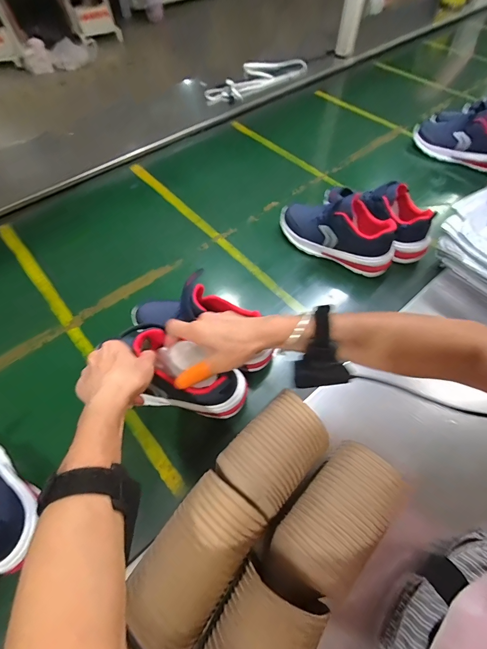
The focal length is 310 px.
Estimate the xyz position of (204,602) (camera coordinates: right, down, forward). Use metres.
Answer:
(-0.031, 0.219, 0.245)

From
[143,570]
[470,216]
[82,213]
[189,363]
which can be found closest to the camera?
[143,570]

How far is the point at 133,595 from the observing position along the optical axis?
0.812ft

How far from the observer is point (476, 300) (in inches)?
23.26

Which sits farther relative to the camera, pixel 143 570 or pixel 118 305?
pixel 118 305

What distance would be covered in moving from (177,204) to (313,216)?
332 mm

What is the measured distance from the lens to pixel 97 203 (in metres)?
0.772

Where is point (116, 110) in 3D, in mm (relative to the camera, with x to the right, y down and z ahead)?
(-614, -1037, 1504)

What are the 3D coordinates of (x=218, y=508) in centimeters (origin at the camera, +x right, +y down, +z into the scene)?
(-2.2, 16.3, 27.5)

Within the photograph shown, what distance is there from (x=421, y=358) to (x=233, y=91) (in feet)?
3.348

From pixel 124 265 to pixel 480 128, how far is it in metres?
0.844

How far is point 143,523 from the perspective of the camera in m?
0.483

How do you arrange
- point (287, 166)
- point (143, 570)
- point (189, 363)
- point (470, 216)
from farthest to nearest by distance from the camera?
1. point (287, 166)
2. point (470, 216)
3. point (189, 363)
4. point (143, 570)

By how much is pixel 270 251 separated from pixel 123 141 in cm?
137.5

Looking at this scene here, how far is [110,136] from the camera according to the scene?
62.96 inches

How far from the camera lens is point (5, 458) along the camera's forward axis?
0.442m

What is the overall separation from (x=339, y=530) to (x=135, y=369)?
249mm

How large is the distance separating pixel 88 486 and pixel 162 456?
0.247 meters

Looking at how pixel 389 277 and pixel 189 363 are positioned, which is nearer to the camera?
pixel 189 363

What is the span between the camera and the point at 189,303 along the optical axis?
45.6cm

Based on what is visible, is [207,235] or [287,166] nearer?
[207,235]

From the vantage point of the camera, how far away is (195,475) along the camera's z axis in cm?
44.2

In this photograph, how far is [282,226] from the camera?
676 mm
